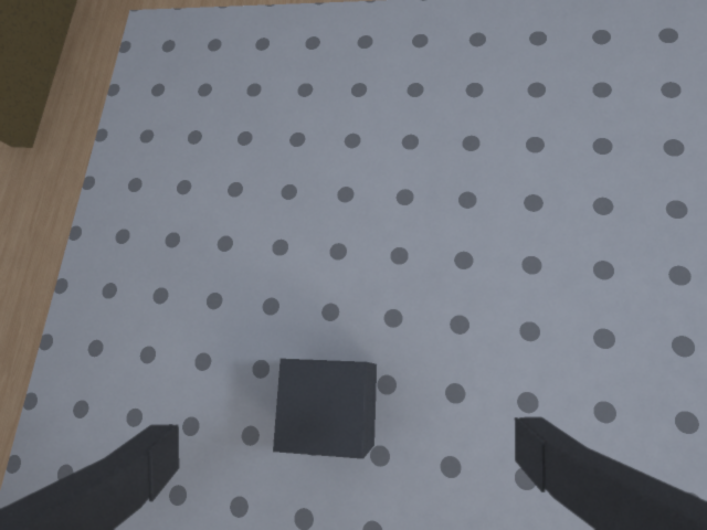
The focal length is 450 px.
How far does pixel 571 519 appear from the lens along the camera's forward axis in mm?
253

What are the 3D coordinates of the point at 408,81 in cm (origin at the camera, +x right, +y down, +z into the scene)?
(4.1, -13.9, 33.8)

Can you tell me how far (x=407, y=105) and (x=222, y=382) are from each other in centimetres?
24.0

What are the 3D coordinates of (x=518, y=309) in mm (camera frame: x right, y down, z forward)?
(105, 29, 285)

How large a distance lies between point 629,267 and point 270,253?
237 millimetres

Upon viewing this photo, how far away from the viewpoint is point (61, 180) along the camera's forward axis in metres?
1.511

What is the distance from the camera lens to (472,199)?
0.307 m

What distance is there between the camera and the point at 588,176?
0.976 feet

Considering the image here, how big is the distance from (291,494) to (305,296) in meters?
0.126

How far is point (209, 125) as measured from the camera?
358 millimetres

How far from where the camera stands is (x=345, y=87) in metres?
0.345

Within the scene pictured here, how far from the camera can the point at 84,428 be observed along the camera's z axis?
0.314 m

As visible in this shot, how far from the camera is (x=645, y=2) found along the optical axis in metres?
0.321

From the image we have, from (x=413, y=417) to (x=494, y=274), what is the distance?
0.347 ft

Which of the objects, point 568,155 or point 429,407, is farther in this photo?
point 568,155
